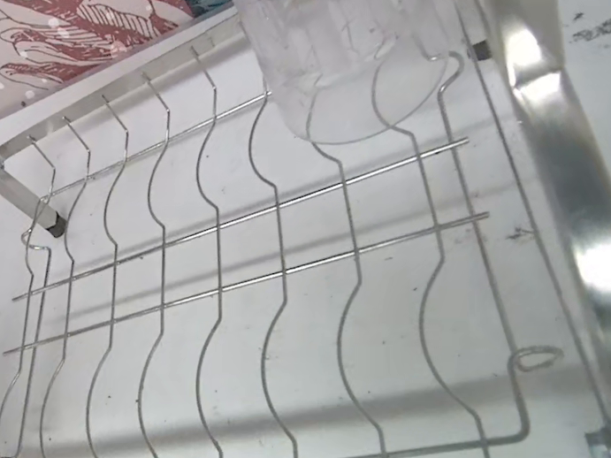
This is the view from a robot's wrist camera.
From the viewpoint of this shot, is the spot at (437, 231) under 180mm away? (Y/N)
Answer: N
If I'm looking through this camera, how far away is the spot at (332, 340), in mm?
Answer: 320mm from the camera.
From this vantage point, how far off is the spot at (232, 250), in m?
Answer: Its depth is about 0.370m.
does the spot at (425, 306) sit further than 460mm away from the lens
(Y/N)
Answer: N
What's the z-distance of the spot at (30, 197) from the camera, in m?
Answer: I'd estimate 0.414m.
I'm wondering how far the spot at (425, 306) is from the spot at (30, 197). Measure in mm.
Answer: roughly 282mm
